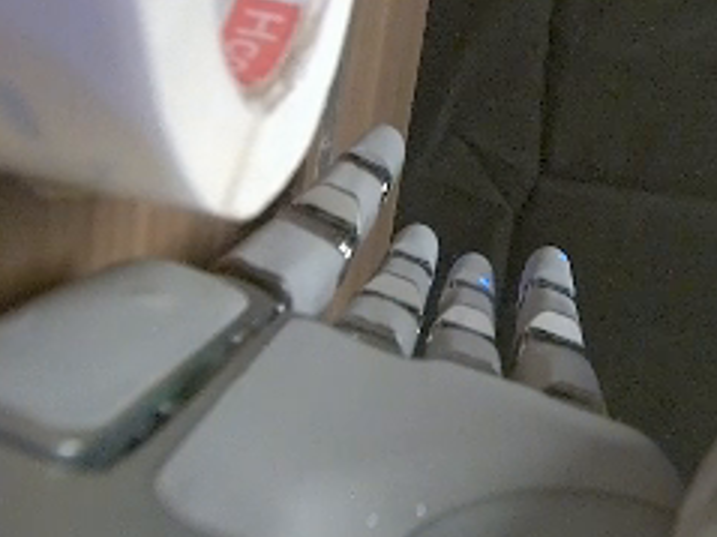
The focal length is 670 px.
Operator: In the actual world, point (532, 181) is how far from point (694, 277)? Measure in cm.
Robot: 14.6 centimetres
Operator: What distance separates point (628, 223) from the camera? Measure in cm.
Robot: 47.8 centimetres
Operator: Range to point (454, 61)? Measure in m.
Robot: 0.474 metres
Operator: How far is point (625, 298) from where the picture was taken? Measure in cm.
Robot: 49.8 centimetres
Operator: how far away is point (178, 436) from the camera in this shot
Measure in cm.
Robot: 6.7 centimetres
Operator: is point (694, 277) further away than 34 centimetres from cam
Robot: Yes
